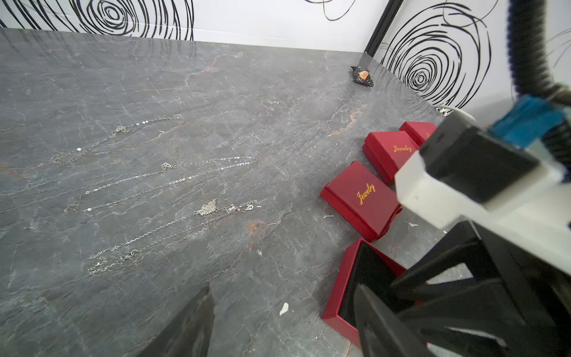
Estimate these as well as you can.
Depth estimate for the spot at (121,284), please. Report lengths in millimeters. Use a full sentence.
The z-distance from the camera to the spot at (121,284) is 168 mm.

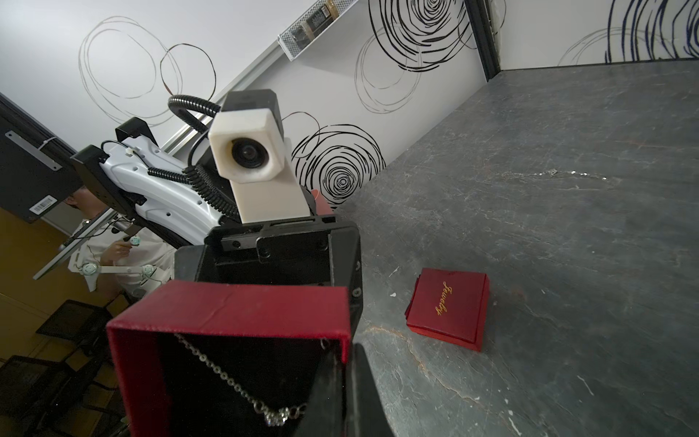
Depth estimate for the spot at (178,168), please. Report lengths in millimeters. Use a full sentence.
The z-distance from the camera to the spot at (178,168) is 312 mm.

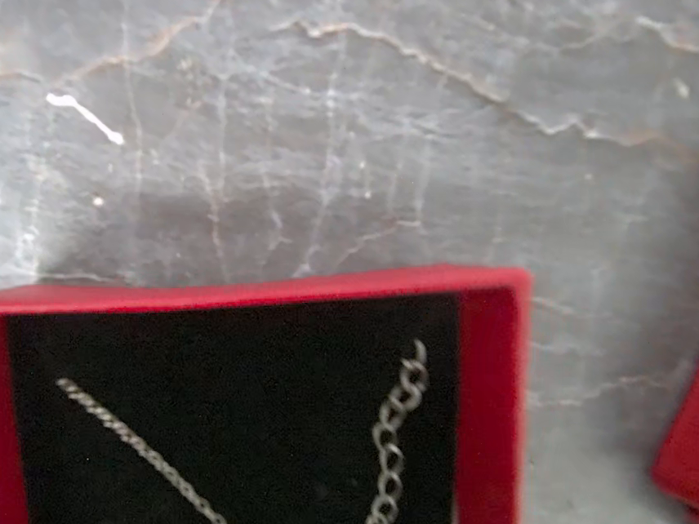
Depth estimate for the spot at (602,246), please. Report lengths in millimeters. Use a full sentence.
The z-distance from the camera to the spot at (602,246) is 122 mm.

